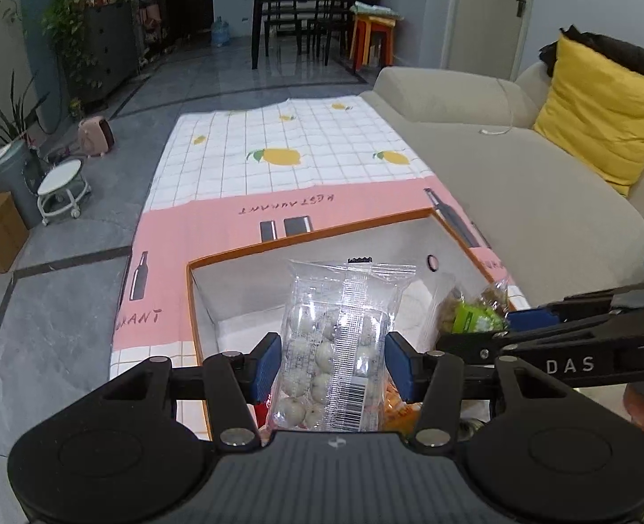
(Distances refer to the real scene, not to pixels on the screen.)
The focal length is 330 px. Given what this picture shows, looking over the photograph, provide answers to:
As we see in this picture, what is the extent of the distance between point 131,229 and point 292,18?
336.1cm

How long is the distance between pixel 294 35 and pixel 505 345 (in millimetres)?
4941

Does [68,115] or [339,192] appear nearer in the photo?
[339,192]

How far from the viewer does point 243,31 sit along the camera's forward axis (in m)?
3.882

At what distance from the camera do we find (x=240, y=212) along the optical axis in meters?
0.565

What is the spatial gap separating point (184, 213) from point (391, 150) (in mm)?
470

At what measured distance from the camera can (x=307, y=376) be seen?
0.140 metres

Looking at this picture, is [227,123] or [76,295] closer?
[227,123]

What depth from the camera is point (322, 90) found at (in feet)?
7.431

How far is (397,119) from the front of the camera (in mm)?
899

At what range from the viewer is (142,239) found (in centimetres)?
51.9

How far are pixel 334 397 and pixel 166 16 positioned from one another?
5863mm

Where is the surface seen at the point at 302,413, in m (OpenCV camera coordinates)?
(-0.009, 0.064, 0.132)

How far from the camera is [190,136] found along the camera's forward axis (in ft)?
2.577

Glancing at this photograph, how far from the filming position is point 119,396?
0.244 feet

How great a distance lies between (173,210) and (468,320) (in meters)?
0.546

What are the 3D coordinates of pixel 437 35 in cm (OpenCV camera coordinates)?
(85.8, -172.7, 199.3)

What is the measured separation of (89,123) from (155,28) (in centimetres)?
363.8

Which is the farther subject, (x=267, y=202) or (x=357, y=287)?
(x=267, y=202)

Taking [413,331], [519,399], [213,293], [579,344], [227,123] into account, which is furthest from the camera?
[227,123]

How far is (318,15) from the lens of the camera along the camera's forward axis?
3047mm

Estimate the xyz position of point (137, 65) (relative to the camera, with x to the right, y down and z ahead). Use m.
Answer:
(-2.142, -2.226, 2.898)

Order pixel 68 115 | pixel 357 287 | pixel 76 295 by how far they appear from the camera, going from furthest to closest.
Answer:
pixel 68 115
pixel 76 295
pixel 357 287
